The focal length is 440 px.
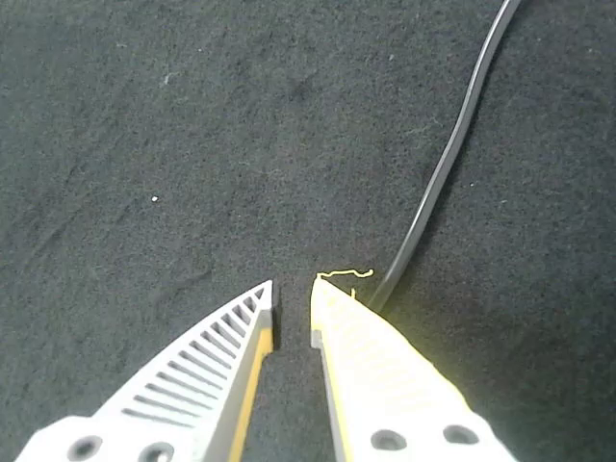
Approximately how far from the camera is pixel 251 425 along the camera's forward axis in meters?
0.14

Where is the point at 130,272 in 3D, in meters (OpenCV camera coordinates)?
(-0.064, 0.018, 0.167)

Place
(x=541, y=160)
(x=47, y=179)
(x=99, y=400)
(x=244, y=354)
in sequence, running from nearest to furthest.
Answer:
1. (x=244, y=354)
2. (x=541, y=160)
3. (x=99, y=400)
4. (x=47, y=179)

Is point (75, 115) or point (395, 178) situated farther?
point (75, 115)

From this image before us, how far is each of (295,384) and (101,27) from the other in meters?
0.17

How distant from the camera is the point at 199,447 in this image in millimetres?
70

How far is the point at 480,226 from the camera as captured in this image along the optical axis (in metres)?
0.14

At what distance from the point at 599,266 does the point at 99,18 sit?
21.6 centimetres

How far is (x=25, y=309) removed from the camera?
176mm

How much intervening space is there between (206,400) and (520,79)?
0.448ft

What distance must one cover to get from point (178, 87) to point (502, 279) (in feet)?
0.46

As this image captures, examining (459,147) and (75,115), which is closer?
(459,147)

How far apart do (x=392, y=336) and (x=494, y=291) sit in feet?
0.17

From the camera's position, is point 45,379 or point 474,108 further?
point 45,379

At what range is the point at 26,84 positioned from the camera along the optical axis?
0.20 metres

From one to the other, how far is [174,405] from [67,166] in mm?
140

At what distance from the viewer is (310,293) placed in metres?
0.15

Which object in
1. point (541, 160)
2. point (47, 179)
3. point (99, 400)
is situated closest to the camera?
point (541, 160)

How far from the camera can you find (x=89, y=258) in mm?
173

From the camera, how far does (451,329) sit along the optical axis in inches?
5.33

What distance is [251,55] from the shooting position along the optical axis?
0.17 metres

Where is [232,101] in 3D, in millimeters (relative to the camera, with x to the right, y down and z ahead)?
(-25, -48, 171)

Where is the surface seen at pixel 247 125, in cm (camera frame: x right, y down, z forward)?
(-1.9, -3.8, 16.7)
